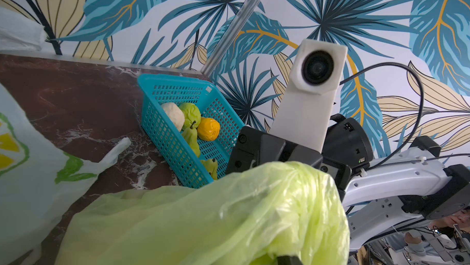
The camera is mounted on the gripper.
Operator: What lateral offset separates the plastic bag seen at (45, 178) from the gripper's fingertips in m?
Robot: left 0.205 metres
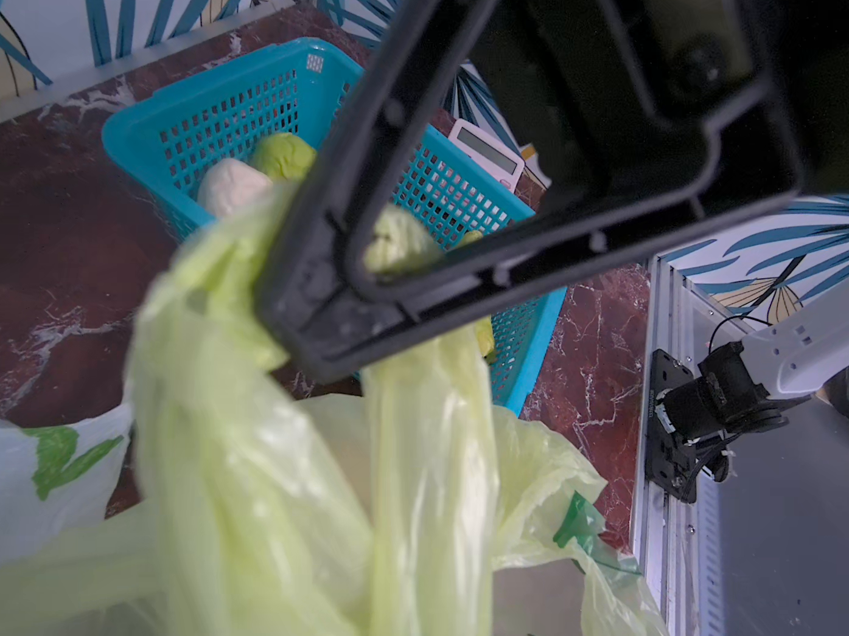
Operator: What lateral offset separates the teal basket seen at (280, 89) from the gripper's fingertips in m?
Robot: left 0.146 metres
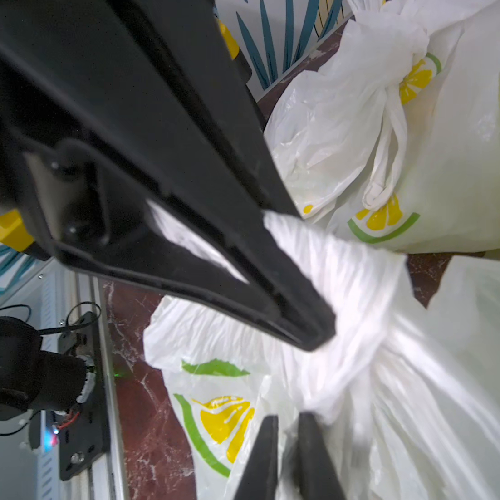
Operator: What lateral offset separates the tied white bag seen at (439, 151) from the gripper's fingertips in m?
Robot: right 0.110 metres
